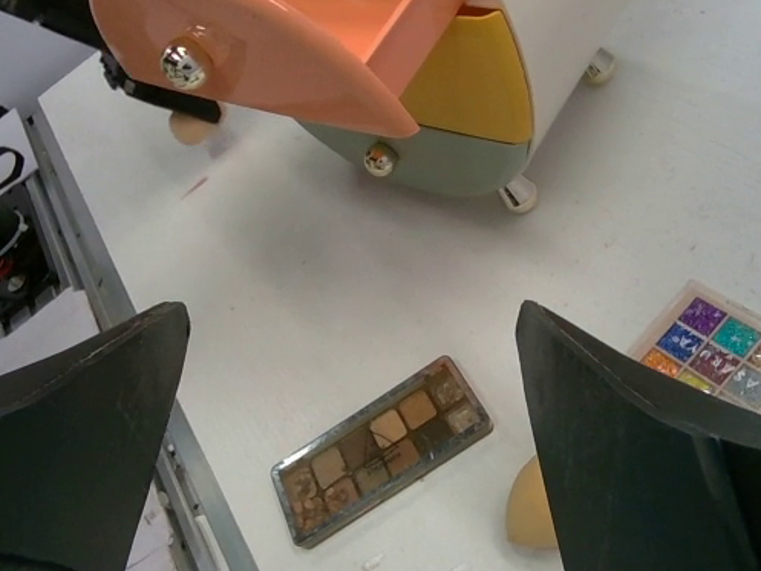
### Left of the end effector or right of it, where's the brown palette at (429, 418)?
right

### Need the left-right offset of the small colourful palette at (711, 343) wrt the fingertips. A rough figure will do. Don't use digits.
eighteen centimetres to the right

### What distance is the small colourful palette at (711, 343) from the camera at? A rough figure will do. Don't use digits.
thirty-one centimetres

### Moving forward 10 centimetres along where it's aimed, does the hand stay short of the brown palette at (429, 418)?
no

